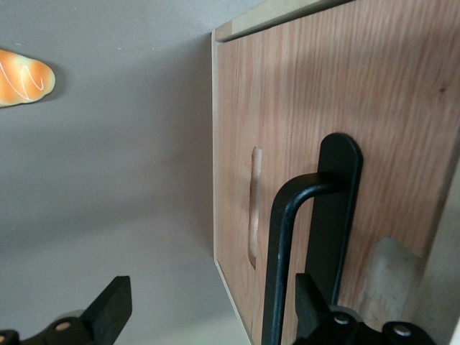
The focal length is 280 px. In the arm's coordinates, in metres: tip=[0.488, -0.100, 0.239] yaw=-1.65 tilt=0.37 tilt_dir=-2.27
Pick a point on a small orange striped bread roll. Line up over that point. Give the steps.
Small orange striped bread roll: at (27, 79)
Going straight down, the gripper lands at: (168, 154)
Offset right in the image ≈ -0.133 m
Offset up in the image ≈ 0.099 m
Image right, in the arm's axes = (cos(yaw), sin(yaw)) = (cos(-1.65), sin(-1.65)) = (-0.079, -0.997)
Image up, in the arm's axes = (-sin(yaw), cos(yaw)) = (0.997, -0.079)
Move = offset right * image right + offset up * image up = -0.133 * (-0.079, -0.997) + 0.099 * (0.997, -0.079) = (0.109, 0.125) m
Target = tip + move = (0.488, -0.100) + (0.109, 0.125) = (0.597, 0.025) m
Distance to move = sqrt(0.109^2 + 0.125^2) = 0.166 m
Lined up before moving (within 0.02 m)? 0.166 >= 0.02, so no
